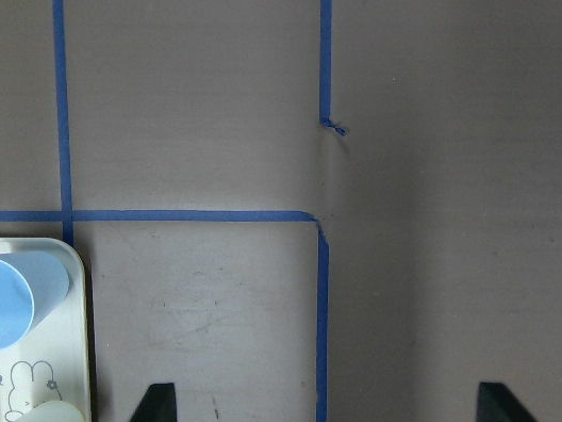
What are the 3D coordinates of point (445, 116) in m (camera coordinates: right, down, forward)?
(0.148, -0.085, 0.440)

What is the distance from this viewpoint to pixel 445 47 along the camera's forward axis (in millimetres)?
433

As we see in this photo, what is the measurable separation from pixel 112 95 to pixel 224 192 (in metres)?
0.133

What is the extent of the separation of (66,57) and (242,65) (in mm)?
158

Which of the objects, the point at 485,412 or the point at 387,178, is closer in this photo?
the point at 485,412

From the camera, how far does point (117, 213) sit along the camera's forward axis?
46.1cm

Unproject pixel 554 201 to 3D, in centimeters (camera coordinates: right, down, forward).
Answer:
(25.1, -0.8, 44.5)

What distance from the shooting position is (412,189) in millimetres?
448

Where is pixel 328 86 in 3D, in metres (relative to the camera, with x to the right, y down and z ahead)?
(0.043, -0.111, 0.441)

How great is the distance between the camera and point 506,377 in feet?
1.524

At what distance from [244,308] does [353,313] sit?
0.104m

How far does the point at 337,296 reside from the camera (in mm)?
462

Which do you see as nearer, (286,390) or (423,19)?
(423,19)

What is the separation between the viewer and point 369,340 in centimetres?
46.5

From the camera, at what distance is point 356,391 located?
0.471 meters

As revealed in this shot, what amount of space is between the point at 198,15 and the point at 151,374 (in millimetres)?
337

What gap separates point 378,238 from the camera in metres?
0.454

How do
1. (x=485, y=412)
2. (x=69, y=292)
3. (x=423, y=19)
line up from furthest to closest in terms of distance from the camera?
(x=69, y=292) > (x=423, y=19) > (x=485, y=412)

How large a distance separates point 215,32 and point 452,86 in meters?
0.217

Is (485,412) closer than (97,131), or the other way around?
(485,412)

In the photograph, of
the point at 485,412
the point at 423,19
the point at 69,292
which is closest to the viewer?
the point at 485,412

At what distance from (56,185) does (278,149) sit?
207 mm

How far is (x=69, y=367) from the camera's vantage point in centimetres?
48.0
